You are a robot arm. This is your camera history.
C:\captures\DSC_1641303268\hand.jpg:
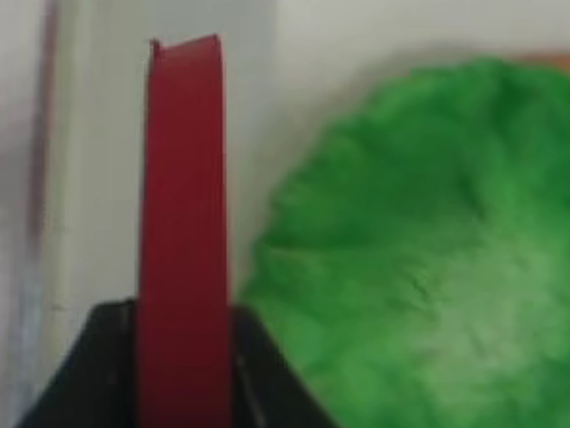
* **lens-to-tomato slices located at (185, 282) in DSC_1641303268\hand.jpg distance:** 10.2 cm
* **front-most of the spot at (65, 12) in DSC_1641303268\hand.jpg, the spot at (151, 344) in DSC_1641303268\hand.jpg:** the spot at (151, 344) in DSC_1641303268\hand.jpg
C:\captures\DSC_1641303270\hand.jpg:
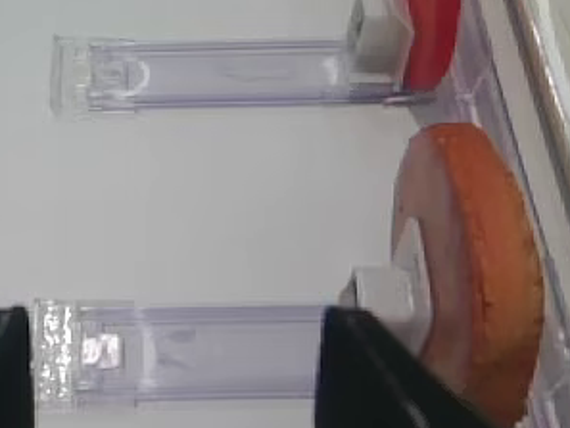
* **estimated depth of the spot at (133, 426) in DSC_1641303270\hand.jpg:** 31.9 cm
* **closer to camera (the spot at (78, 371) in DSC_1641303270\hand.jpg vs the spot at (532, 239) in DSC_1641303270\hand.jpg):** the spot at (532, 239) in DSC_1641303270\hand.jpg
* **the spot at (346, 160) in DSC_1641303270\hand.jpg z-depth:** 38.0 cm
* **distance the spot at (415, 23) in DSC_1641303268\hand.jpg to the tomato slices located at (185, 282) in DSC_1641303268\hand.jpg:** 14.5 cm
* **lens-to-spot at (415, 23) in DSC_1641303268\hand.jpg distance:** 23.1 cm
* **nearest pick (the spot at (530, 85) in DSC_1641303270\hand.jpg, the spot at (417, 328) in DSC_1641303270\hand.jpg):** the spot at (417, 328) in DSC_1641303270\hand.jpg
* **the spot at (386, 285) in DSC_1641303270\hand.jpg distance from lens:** 30.3 cm
